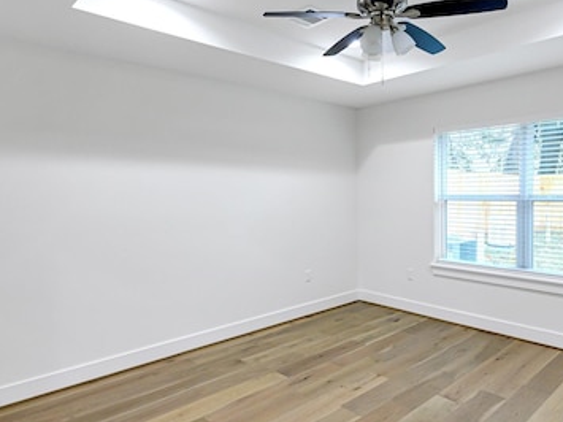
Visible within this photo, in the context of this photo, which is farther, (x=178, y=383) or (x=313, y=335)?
(x=313, y=335)

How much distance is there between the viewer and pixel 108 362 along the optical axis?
3650 mm

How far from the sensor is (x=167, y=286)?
393 cm

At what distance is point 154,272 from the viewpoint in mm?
3852

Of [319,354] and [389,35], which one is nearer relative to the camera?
[389,35]

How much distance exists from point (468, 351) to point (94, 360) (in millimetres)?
2995

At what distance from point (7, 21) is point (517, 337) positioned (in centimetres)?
463

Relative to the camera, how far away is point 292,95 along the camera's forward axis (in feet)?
15.4

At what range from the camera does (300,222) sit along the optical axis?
4.84m

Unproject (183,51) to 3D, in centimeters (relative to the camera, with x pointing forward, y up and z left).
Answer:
(334, 121, 72)

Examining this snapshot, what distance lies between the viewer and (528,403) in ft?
9.02

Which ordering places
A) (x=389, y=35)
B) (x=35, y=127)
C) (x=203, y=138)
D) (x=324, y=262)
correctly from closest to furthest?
1. (x=389, y=35)
2. (x=35, y=127)
3. (x=203, y=138)
4. (x=324, y=262)

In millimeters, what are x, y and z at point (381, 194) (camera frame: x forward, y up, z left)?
(5076, 205, -1214)

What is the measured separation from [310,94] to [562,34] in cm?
249

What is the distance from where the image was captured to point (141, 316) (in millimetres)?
3803

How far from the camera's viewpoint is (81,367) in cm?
353

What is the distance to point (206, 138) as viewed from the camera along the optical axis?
4.09 metres

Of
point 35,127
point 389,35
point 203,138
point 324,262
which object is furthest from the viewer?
point 324,262

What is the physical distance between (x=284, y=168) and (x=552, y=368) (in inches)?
119

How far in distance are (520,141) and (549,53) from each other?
0.95m

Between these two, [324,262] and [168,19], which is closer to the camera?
[168,19]

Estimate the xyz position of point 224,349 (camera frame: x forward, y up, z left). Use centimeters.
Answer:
(406, -121, 47)

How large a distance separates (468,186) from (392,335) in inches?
66.4
